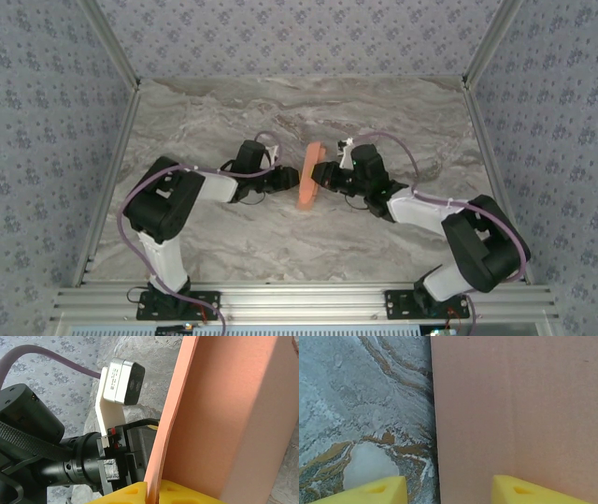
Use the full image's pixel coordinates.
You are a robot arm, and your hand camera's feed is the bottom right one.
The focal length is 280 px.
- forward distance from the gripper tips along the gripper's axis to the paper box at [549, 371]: 0.9 cm.
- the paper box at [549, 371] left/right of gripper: Right.
